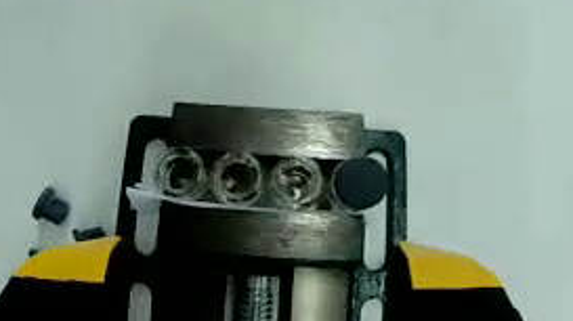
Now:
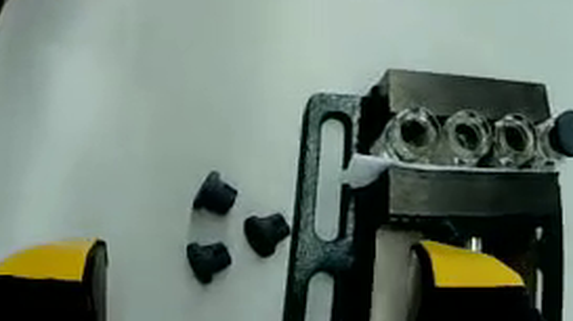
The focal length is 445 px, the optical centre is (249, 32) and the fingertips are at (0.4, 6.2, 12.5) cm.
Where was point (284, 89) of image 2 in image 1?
[116, 110]
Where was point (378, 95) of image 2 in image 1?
[171, 126]
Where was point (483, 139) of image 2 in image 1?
[258, 180]
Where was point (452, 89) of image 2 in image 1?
[239, 125]
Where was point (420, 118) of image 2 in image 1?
[188, 156]
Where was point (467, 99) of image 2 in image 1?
[253, 136]
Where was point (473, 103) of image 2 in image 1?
[258, 141]
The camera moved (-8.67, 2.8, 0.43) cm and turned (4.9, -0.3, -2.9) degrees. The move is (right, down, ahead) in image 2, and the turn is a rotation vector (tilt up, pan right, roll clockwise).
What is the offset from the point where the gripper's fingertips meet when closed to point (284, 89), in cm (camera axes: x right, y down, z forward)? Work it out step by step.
Match in image 1: (116, 110)
Lens distortion: small
Corrected for the turn = (116, 110) rotated by (-4.9, 0.3, 2.9) degrees = (111, 143)
Parallax in x = 111 - 284 = -173 px
Pixels from centre = 111 - 249 = -138 px
Depth = (focal length * move right - pixels from centre * move ahead) / parallax = (445 * (-8.67) - (-138) * 0.43) / (-173) = (-3858.15 - (-59.34)) / (-173) = -3798.81 / (-173) = 22.0 cm
Right of the camera = (x - centre x) * depth / focal length = (284 - 249) * 22.0 / 445 = 1.7 cm
Down from the camera = (y - centre y) * depth / focal length = (89 - 32) * 22.0 / 445 = 2.8 cm
From the fingertips = (right, down, depth) - fingertips = (1.7, 2.8, 22.0) - (0.4, 6.2, 12.5) = (1.3, -3.4, 9.5) cm
Between the fingers? no
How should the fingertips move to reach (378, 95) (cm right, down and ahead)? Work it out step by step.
Match in image 1: (171, 126)
Lens distortion: small
Corrected for the turn = (171, 126) rotated by (-4.9, 0.3, 2.9) degrees = (166, 162)
Parallax in x = 166 - 378 = -212 px
Pixels from centre = 166 - 249 = -83 px
Depth = (focal length * move right - pixels from centre * move ahead) / parallax = (445 * (-8.67) - (-83) * 0.43) / (-212) = (-3858.15 - (-35.69)) / (-212) = -3822.46 / (-212) = 18.0 cm
Right of the camera: about 5.4 cm
Down from the camera: about 2.6 cm
From the fingertips = (right, down, depth) - fingertips = (5.4, 2.6, 18.0) - (0.4, 6.2, 12.5) = (5.0, -3.6, 5.5) cm
Between the fingers? no
